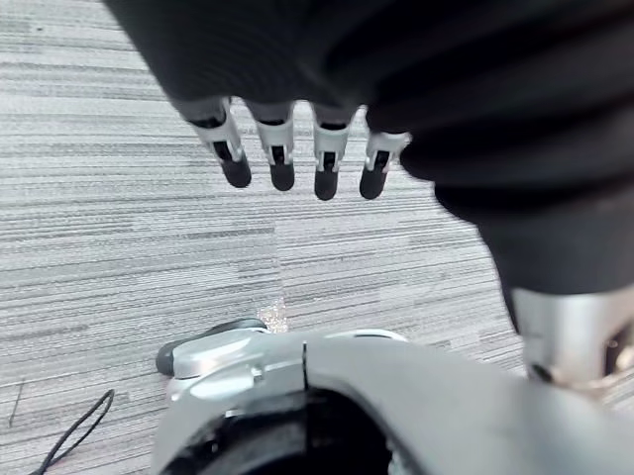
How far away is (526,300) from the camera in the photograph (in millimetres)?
89

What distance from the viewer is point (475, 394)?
67 millimetres

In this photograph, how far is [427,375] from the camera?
0.241 ft

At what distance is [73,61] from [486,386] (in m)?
0.765

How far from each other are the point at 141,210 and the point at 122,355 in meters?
0.247

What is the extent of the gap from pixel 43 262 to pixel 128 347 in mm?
193

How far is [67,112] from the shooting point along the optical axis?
0.521m

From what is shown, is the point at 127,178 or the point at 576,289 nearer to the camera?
the point at 576,289

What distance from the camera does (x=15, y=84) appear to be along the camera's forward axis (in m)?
0.492

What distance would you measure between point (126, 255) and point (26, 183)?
189 millimetres

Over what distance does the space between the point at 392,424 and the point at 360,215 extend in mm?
604

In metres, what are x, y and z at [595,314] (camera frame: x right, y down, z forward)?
(0.074, 0.018, 0.081)

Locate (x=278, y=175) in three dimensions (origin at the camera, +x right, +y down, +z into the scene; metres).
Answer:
(-0.032, -0.049, 0.206)

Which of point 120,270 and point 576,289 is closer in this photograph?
point 576,289

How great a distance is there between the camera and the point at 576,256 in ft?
0.238

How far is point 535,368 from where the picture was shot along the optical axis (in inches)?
3.88

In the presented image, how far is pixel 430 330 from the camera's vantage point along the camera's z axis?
0.675 m

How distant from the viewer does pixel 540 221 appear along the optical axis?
6.3 centimetres

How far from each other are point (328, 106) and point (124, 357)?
56.8 cm

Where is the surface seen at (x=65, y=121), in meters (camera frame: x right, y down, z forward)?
(-0.448, -0.219, 0.518)

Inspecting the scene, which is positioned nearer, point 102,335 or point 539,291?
point 539,291
